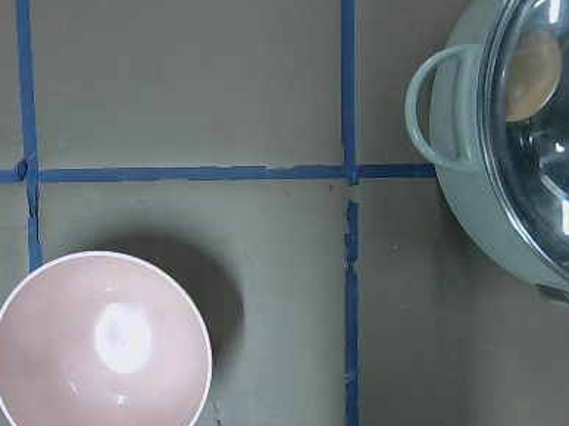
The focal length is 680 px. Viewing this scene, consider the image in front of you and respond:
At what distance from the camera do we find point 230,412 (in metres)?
0.52

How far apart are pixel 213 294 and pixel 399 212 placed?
15.3 cm

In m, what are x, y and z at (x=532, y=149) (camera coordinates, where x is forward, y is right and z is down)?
(0.465, 0.167, -0.043)

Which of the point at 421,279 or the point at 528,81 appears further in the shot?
the point at 421,279

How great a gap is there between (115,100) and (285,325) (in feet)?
0.69

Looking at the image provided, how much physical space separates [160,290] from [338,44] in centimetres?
22.2

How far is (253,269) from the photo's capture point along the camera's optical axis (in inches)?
20.27

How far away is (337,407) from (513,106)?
0.25 meters

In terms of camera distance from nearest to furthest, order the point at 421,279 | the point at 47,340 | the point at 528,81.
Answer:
the point at 528,81, the point at 47,340, the point at 421,279

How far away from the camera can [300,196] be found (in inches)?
20.16

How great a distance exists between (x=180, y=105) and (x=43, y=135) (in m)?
0.10

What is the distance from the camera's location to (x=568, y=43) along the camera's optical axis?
461 mm

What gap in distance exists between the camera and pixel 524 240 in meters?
0.39

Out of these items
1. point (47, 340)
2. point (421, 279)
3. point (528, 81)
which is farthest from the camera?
point (421, 279)

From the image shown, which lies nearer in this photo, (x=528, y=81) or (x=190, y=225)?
(x=528, y=81)

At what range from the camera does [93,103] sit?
1.673 ft

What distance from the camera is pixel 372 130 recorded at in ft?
1.67

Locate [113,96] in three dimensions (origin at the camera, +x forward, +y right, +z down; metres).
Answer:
(0.510, -0.127, -0.087)

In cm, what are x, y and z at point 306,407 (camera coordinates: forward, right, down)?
(51.9, 1.7, 15.0)

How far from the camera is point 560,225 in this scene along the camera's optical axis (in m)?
0.46

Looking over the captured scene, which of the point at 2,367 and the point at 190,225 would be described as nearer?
the point at 2,367

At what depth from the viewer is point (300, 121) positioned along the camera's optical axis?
1.672 ft

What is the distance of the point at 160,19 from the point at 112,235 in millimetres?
164
